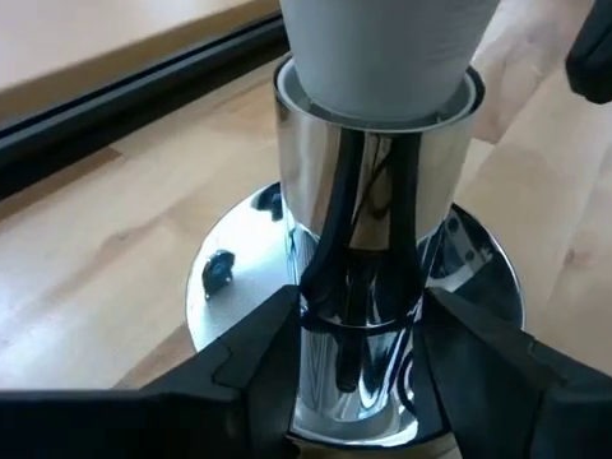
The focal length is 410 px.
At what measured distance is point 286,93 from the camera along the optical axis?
76 millimetres

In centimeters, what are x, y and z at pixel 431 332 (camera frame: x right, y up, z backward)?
(2.9, -2.4, -9.5)

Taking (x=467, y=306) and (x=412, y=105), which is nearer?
(x=412, y=105)

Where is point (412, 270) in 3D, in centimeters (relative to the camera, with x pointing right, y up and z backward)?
(2.4, -0.9, -9.3)

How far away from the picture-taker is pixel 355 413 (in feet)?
0.33

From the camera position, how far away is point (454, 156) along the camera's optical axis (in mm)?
78

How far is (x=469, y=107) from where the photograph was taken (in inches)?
2.91

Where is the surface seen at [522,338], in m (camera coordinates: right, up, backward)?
(0.039, -0.020, -0.073)

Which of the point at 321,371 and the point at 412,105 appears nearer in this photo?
the point at 412,105

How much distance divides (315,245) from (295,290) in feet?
0.05

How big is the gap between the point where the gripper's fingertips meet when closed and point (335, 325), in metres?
0.01

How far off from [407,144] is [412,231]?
2.2cm

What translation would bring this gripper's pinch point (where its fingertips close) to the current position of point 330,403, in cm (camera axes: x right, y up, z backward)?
(-0.9, -2.3, 0.7)

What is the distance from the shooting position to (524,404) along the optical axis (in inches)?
2.34

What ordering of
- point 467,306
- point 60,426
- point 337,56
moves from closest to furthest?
point 60,426 → point 337,56 → point 467,306

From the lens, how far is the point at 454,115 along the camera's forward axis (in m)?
0.07

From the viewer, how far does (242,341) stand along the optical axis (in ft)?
0.24

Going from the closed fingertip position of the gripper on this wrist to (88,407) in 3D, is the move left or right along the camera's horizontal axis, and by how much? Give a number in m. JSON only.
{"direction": "left", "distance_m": 0.033}

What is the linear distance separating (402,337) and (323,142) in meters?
0.06

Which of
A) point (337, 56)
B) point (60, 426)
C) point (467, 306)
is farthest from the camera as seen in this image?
point (467, 306)

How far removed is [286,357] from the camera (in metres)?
0.08

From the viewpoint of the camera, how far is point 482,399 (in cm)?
7.2

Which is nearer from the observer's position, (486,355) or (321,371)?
(486,355)

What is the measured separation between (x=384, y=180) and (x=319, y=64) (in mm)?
23

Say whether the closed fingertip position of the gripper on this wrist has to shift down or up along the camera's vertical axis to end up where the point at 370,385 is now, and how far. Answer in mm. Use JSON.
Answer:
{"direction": "down", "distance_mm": 19}

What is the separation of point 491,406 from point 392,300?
0.108 ft
